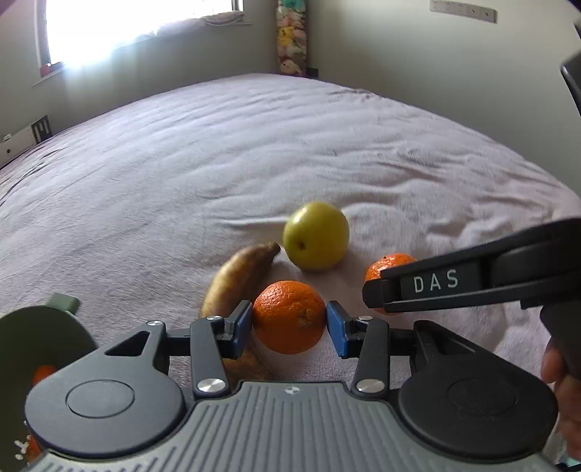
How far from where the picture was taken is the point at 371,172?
0.382 meters

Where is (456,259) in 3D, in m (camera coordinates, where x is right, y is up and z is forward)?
(0.052, -0.005, 0.074)

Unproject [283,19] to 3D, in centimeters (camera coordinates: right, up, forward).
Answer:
(-7.8, 191.3, 174.3)

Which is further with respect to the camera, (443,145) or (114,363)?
(443,145)

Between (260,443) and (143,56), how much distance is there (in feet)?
7.598

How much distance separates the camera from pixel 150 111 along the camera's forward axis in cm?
83.3

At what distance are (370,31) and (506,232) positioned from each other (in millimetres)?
1877

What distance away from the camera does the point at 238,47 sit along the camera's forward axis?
1.822m

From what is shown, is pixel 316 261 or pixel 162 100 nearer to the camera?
pixel 316 261

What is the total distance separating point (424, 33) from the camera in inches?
44.23

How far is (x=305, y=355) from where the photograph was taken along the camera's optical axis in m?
0.190

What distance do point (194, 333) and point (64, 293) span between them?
0.267 metres

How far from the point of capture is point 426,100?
138.3 cm

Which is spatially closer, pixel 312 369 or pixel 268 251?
pixel 312 369

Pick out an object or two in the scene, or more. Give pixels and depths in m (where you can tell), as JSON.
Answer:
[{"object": "green apple", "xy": [316, 235], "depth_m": 0.226}, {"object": "browned banana", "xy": [238, 280], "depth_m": 0.212}, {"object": "green bowl", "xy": [40, 334]}, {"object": "mauve bedspread", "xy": [218, 152], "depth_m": 0.461}]

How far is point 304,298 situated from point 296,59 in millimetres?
2482

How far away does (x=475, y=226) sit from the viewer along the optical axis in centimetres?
29.2

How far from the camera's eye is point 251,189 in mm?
358
